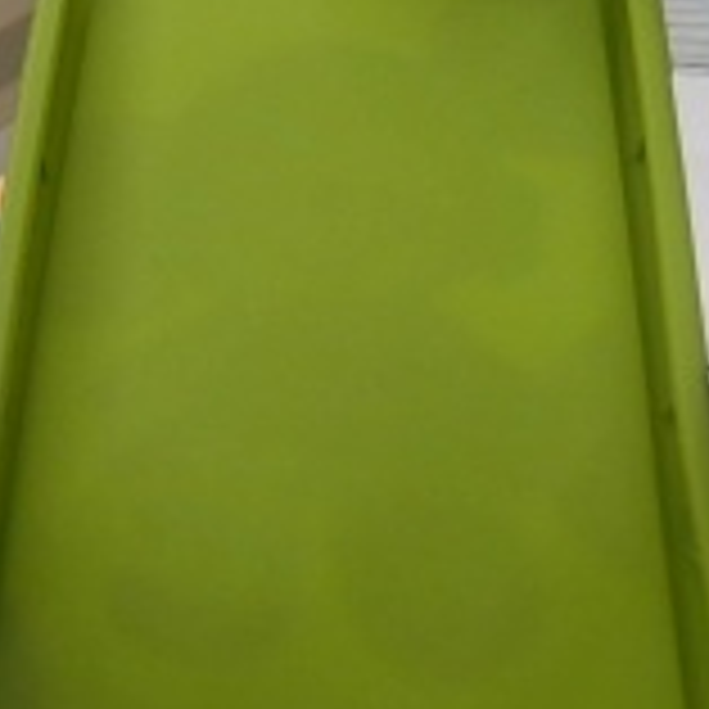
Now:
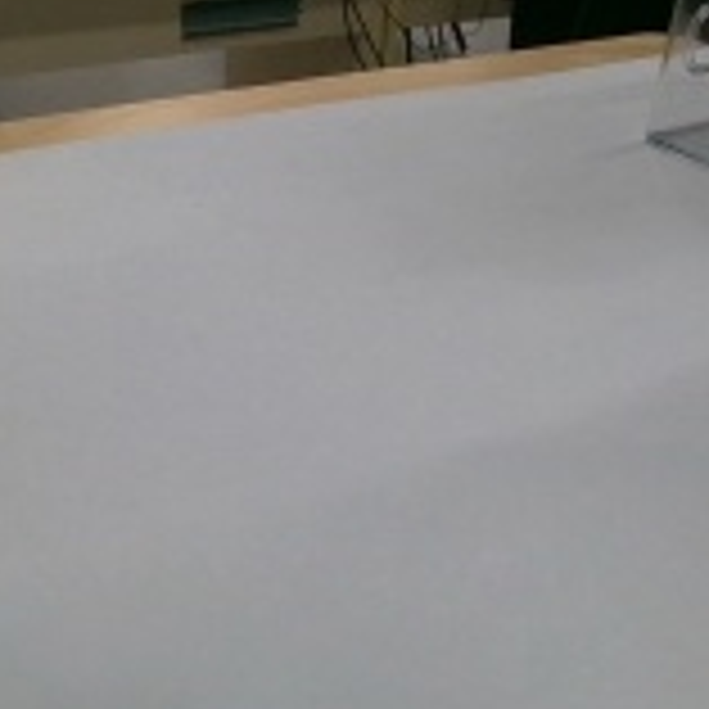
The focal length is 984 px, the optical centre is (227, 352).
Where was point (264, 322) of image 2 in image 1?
hidden
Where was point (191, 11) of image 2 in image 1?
hidden
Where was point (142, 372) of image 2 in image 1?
out of view
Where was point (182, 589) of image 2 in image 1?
out of view
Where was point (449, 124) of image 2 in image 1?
hidden
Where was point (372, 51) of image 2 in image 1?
out of view
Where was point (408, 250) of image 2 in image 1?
hidden
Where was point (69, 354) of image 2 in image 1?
out of view
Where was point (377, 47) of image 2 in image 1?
out of view
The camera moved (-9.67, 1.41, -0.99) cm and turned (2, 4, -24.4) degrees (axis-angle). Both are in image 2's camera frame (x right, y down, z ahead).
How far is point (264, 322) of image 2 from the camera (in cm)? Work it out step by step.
Match in image 1: hidden, so can't triangulate
Depth by eye ≈ 30.9 cm
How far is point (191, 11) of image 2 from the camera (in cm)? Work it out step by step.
Match in image 1: hidden, so can't triangulate
Depth by eye ≈ 154.2 cm
